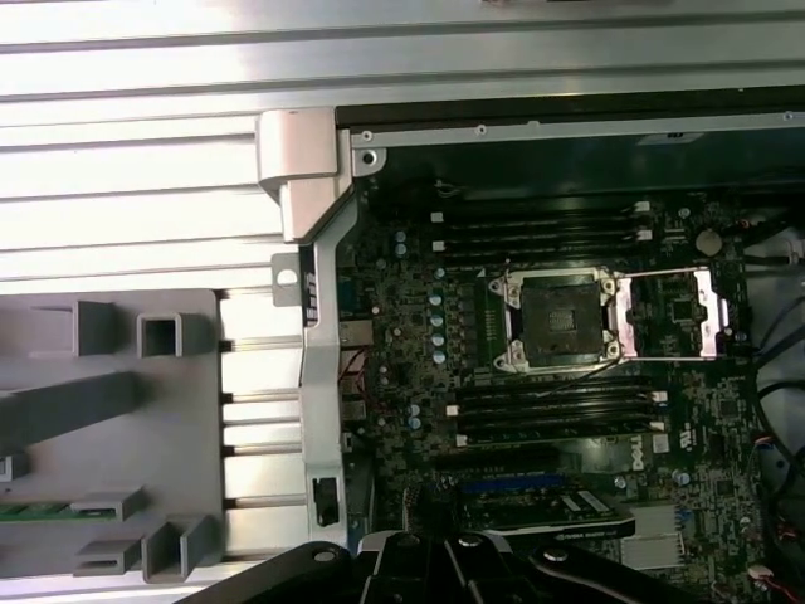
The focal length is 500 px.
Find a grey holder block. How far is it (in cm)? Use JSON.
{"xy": [185, 540], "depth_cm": 33.1}
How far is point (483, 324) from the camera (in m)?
0.363
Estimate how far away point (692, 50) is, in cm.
39.5
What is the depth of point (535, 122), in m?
0.217
